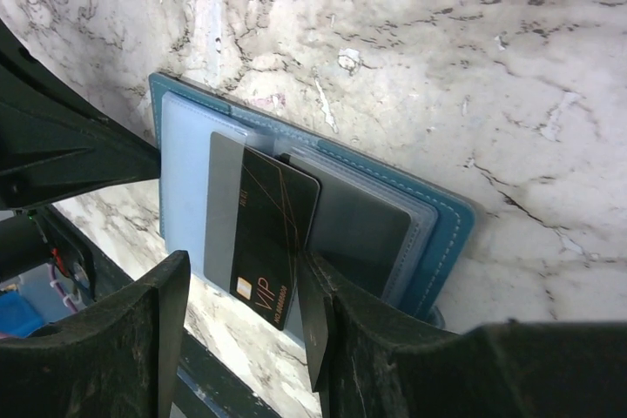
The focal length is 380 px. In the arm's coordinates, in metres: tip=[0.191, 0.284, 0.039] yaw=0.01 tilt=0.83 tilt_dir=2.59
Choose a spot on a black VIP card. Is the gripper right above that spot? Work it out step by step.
Black VIP card: at (269, 234)
Going straight down, the gripper lands at: (273, 241)
Error right in the picture ≈ -0.002 m
Error up in the picture ≈ 0.003 m
Picture right, in the arm's axes = (cos(yaw), sin(yaw)) = (cos(0.01), sin(0.01)) = (1.000, 0.010)
Picture up, in the arm's axes = (-sin(yaw), cos(yaw)) = (-0.010, 1.000)
Move = error right · picture right + error up · picture up = -0.002 · (1.000, 0.010) + 0.003 · (-0.010, 1.000) = (-0.002, 0.003) m
Target = tip + move = (0.191, 0.284) + (-0.002, 0.003) = (0.189, 0.287) m
Length of the move = √((-0.002)² + 0.003²) = 0.004 m
Lined up (within 0.02 m)? 0.004 < 0.02, so yes
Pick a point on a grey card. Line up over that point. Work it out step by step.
Grey card: at (222, 205)
Going straight down, the gripper lands at: (273, 241)
Error right in the picture ≈ -0.030 m
Error up in the picture ≈ 0.008 m
Picture right, in the arm's axes = (cos(yaw), sin(yaw)) = (cos(0.01), sin(0.01)) = (1.000, 0.010)
Picture up, in the arm's axes = (-sin(yaw), cos(yaw)) = (-0.010, 1.000)
Move = error right · picture right + error up · picture up = -0.030 · (1.000, 0.010) + 0.008 · (-0.010, 1.000) = (-0.030, 0.008) m
Target = tip + move = (0.191, 0.284) + (-0.030, 0.008) = (0.161, 0.292) m
Length of the move = √((-0.030)² + 0.008²) = 0.031 m
Lined up already (within 0.02 m)? 0.031 ≥ 0.02, so no
